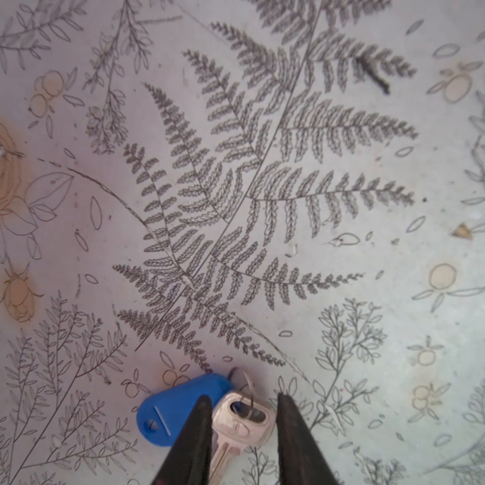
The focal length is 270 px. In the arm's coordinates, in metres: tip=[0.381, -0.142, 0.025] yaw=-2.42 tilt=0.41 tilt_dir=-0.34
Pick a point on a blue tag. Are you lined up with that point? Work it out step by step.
Blue tag: at (172, 412)
Where the gripper would land: (251, 385)
Gap right in the image: about -0.033 m
Gap up in the image: about -0.013 m
Image right, in the arm's axes = (cos(yaw), sin(yaw)) = (cos(-2.42), sin(-2.42)) = (-0.751, -0.661)
Image up, in the arm's axes = (-sin(yaw), cos(yaw)) = (0.661, -0.751)
Move = gap right * image right + gap up * image up = -0.033 * (-0.751, -0.661) + (-0.013) * (0.661, -0.751) = (0.016, 0.032) m
Target = tip + move = (0.381, -0.142) + (0.016, 0.032) = (0.397, -0.110) m
Distance to move = sqrt(0.016^2 + 0.032^2) = 0.036 m
Lined up (within 0.02 m)? 0.036 >= 0.02, so no
